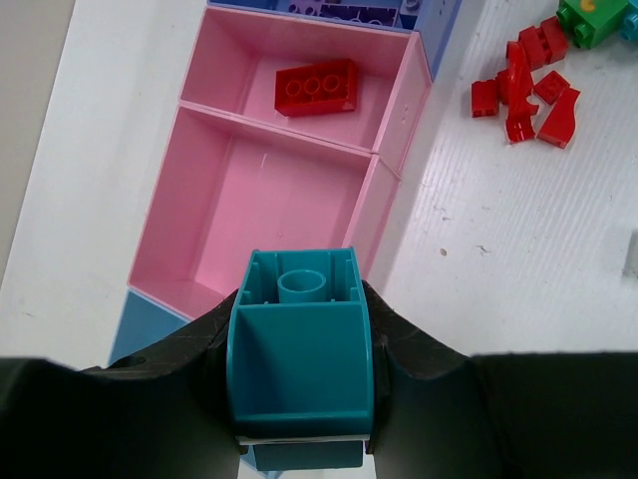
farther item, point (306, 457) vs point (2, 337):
Point (2, 337)
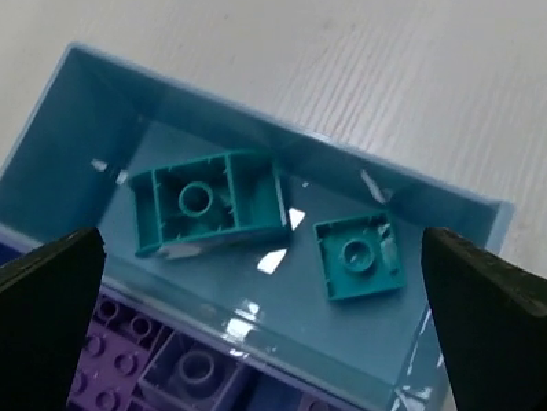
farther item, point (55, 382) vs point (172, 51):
Point (172, 51)
